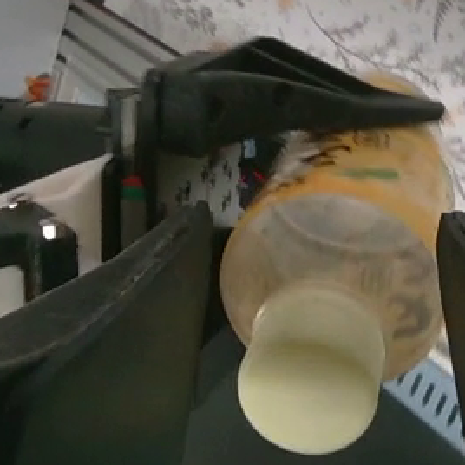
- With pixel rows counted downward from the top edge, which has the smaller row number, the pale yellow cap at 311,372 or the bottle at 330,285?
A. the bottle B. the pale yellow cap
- A
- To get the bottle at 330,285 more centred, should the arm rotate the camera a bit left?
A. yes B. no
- B
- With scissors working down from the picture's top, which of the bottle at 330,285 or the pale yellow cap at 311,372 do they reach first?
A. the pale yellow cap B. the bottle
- B
